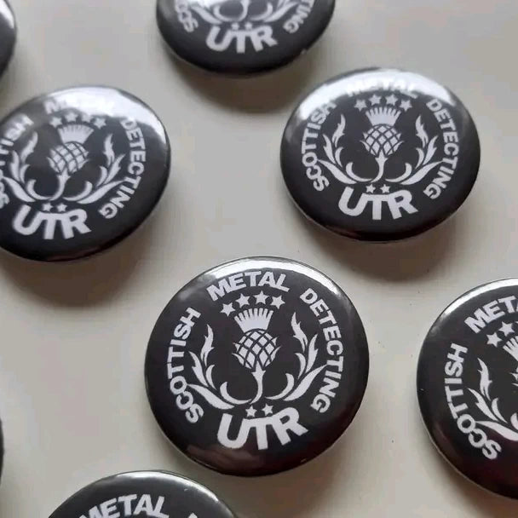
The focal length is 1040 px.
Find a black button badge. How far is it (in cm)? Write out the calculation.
Location: (256, 366)
Edges: (161, 426), (352, 305)
Apparent span = sqrt((352 - 161)^2 + (426 - 305)^2) = 226 px
Actual span ≈ 2.5 cm
Depth = focal length * actual span / apparent span = 1040 * 2.5 / 226 = 11.5 cm
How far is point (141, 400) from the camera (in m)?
0.12
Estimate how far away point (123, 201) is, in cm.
12.3
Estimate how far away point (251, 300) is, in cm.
11.8
